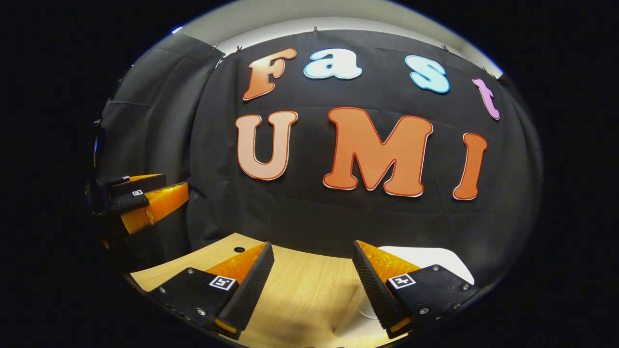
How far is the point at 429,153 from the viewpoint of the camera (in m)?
0.388

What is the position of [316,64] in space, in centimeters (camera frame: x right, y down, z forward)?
(2.3, -50.7, 43.8)

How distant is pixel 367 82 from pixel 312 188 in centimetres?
47.4

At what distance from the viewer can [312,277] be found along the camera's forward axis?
0.480 meters

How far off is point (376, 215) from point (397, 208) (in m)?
0.080

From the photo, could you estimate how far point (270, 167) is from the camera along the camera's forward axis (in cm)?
58.1

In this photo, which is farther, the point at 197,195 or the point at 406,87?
the point at 197,195

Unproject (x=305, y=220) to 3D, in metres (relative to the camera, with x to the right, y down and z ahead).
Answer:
(-0.021, 0.186, 0.591)

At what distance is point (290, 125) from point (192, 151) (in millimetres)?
484

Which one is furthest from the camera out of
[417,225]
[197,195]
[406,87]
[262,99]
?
[197,195]

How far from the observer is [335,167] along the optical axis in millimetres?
495

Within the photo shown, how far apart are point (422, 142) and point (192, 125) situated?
3.060 feet

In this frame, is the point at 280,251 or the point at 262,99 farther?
the point at 280,251

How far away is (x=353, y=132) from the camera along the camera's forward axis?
1.482ft

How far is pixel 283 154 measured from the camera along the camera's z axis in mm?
548

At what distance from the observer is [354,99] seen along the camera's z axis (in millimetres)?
431

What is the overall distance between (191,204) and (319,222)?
2.032ft

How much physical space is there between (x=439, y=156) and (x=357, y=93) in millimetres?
366

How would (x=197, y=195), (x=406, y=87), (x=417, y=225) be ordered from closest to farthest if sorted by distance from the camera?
(x=406, y=87)
(x=417, y=225)
(x=197, y=195)

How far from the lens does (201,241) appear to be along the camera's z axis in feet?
1.999

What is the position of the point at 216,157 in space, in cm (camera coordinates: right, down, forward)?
(-44.4, -11.7, 62.9)

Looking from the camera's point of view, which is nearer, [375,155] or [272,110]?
[375,155]

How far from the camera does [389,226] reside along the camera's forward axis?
48.4cm
